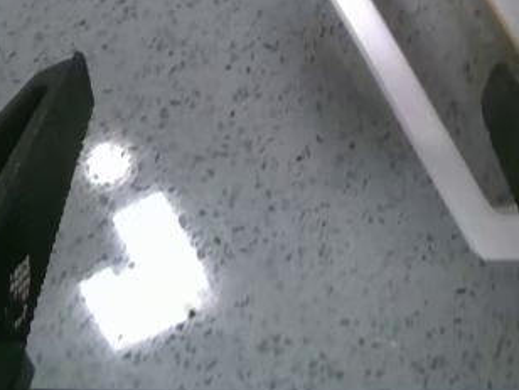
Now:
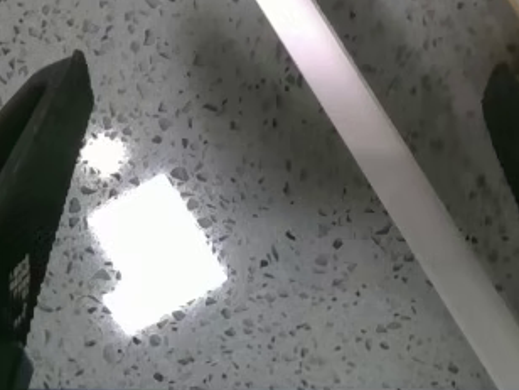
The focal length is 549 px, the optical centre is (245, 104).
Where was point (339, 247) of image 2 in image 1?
[353, 148]
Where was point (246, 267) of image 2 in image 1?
[286, 161]
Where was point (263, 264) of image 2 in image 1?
[299, 159]
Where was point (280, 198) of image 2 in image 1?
[313, 112]
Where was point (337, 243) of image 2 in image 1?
[352, 145]
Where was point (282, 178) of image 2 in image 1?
[315, 97]
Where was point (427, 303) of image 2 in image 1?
[413, 189]
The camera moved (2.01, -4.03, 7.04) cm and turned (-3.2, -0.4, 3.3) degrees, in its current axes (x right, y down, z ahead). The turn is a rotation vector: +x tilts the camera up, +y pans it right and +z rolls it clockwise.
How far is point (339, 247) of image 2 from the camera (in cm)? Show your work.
In image 1: (353, 148)
Lens distortion: small
Corrected for the turn = (353, 148) rotated by (3.2, 0.4, -3.3) degrees = (358, 111)
Shift in y = 111 - 247 = -136 px
Pixels from centre = 111 - 104 = 7 px
Depth = (focal length * move down - pixels from centre * move ahead) / shift = (549 * (-4.03) - 7 * 7.04) / (-136) = (-2212.47 - 49.28) / (-136) = -2261.75 / (-136) = 16.6 cm
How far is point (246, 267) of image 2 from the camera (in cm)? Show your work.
In image 1: (286, 161)
Lens distortion: small
Corrected for the turn = (286, 161) rotated by (3.2, 0.4, -3.3) degrees = (292, 128)
Shift in y = 128 - 267 = -139 px
Pixels from centre = 128 - 104 = 24 px
Depth = (focal length * move down - pixels from centre * move ahead) / shift = (549 * (-4.03) - 24 * 7.04) / (-139) = (-2212.47 - 168.96) / (-139) = -2381.43 / (-139) = 17.1 cm
